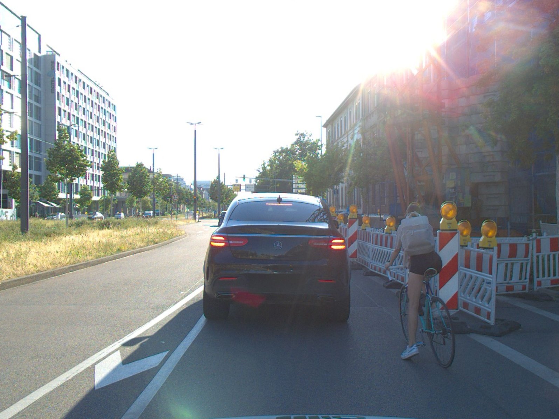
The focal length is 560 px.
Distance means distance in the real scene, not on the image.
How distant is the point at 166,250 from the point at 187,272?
7.62m

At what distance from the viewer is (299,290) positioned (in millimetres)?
6901

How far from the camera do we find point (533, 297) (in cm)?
1012

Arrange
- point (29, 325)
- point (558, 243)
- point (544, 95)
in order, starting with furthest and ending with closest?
1. point (544, 95)
2. point (558, 243)
3. point (29, 325)

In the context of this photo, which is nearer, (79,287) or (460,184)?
(79,287)

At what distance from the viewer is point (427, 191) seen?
622 inches

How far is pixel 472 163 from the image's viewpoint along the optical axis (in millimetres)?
16442

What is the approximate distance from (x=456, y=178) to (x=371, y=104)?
33900 mm

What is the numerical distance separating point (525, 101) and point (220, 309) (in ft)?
26.8

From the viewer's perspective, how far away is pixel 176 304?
902 cm

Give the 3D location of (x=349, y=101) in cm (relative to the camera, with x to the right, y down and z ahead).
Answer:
(703, -1037, 5673)

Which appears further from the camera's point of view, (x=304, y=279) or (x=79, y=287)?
(x=79, y=287)

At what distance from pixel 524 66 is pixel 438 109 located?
11.6ft

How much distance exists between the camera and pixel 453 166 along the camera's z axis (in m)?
17.1

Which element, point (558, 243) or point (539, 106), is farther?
point (539, 106)

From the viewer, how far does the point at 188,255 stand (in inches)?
725

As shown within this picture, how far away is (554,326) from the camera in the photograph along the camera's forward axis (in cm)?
773

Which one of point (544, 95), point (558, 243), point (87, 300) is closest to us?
point (87, 300)

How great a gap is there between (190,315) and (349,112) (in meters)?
52.1

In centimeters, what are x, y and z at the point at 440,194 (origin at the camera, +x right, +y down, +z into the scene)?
(434, -38, 1513)

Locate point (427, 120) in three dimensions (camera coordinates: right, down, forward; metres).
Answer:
(3.84, -2.19, 14.54)

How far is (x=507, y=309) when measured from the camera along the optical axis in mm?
8912

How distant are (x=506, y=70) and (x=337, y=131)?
182 ft
